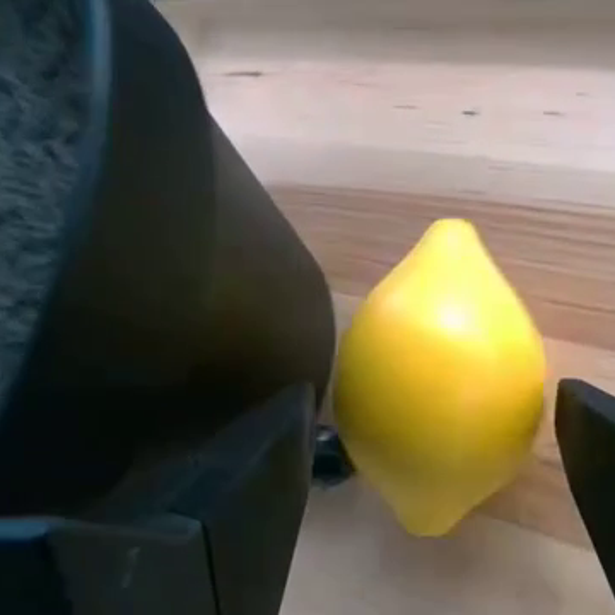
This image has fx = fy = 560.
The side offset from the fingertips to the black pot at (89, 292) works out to 4.6 centimeters to the left.
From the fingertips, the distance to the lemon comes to 1.4 centimeters.
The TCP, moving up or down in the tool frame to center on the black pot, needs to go 3.5 centimeters up.
